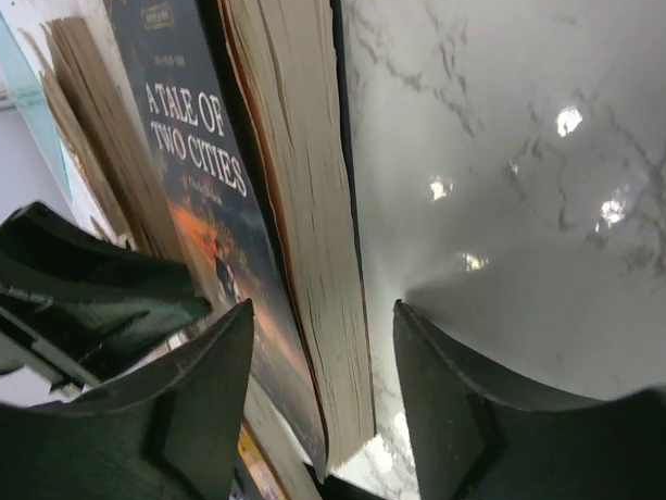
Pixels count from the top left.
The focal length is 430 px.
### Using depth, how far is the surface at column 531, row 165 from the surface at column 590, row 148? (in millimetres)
13 millimetres

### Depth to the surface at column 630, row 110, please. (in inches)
3.0 inches

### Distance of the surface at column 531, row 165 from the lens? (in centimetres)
9.6 centimetres

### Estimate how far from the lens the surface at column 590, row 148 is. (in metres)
0.085 metres

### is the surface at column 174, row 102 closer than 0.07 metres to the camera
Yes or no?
No

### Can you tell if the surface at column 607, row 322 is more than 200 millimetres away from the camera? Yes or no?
No

